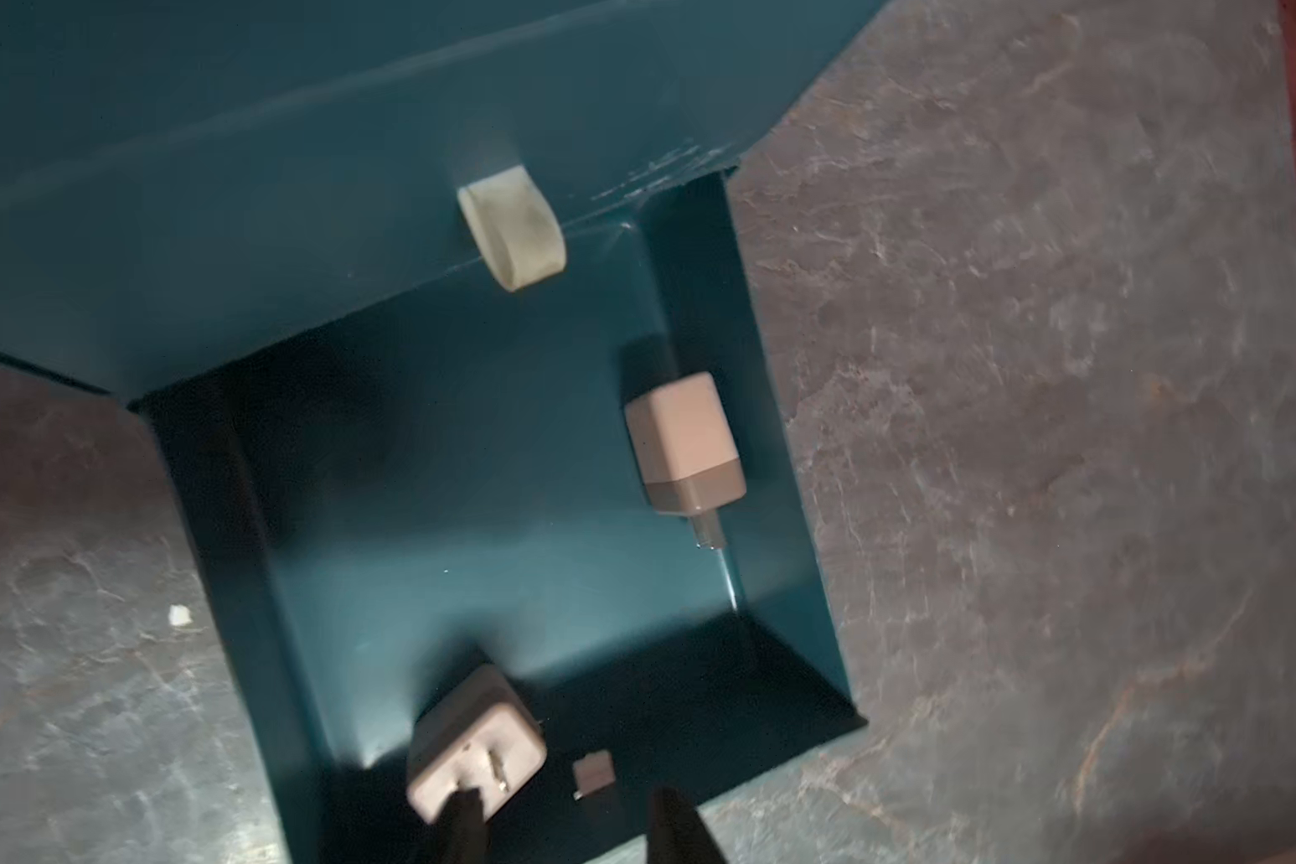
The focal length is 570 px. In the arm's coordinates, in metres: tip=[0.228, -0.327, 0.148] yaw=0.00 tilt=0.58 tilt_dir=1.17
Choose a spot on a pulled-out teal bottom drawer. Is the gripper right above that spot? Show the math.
Pulled-out teal bottom drawer: pixel (424, 525)
Going straight down, the gripper lands at: (481, 651)
Offset right in the image ≈ -0.023 m
Offset up in the image ≈ 0.047 m
Image right, in the arm's axes = (cos(yaw), sin(yaw)) = (cos(0.00), sin(0.00)) = (1.000, 0.000)
Image up, in the arm's axes = (-sin(yaw), cos(yaw)) = (0.000, 1.000)
Move = offset right × image right + offset up × image up = -0.023 × (1.000, 0.000) + 0.047 × (0.000, 1.000) = (-0.023, 0.047) m
New position = tip + move = (0.228, -0.327) + (-0.023, 0.047) = (0.205, -0.280) m
Length of the move = √((-0.023)² + 0.047²) = 0.052 m
Lined up (within 0.02 m)? 0.052 ≥ 0.02, so no
